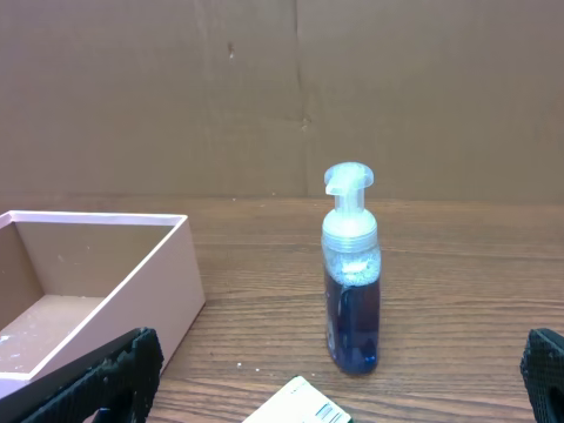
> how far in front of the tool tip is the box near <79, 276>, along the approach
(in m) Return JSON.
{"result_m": 0.265}
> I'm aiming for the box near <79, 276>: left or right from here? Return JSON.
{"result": "left"}
